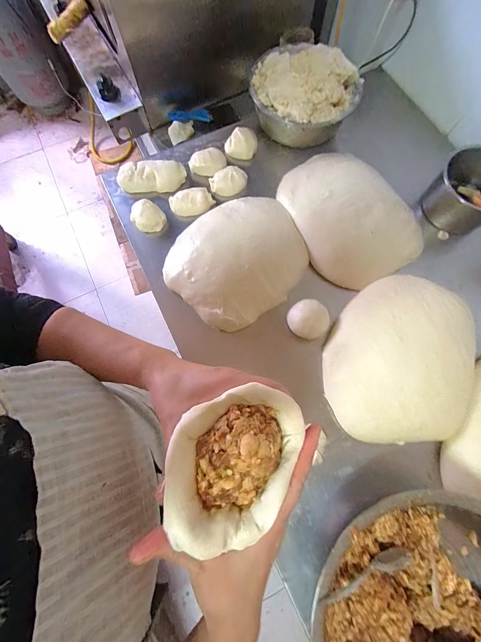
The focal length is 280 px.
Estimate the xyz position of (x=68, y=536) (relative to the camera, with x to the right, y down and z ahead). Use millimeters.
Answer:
(-113, 141, 184)

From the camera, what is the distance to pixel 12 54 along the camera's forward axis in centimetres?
166.6

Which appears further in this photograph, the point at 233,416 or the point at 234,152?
the point at 234,152

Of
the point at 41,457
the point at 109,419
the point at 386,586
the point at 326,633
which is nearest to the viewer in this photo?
the point at 41,457

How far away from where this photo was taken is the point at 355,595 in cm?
39.5

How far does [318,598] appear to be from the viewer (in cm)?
35.9

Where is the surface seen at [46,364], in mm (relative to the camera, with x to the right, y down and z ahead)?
(-163, 36, 237)

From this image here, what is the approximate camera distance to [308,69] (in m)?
0.614

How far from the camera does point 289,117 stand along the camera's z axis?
60.9cm

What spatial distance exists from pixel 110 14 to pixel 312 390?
109.2 cm

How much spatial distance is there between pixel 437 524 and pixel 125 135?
1.112m

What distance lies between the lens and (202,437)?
0.700 feet

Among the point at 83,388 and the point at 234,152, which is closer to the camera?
the point at 83,388

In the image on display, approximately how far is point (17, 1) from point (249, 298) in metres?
2.135

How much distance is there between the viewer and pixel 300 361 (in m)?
0.566

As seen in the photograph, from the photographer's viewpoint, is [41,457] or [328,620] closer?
[41,457]

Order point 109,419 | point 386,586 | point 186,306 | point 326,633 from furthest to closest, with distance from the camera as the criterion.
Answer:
point 186,306
point 386,586
point 326,633
point 109,419

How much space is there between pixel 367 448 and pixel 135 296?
51.38 inches

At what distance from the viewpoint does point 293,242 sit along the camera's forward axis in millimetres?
552

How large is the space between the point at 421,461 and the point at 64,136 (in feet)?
8.202

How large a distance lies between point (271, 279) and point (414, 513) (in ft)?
1.517

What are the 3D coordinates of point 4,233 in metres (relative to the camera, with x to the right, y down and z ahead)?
(-1.246, -0.460, 1.487)

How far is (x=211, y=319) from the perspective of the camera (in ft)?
1.778
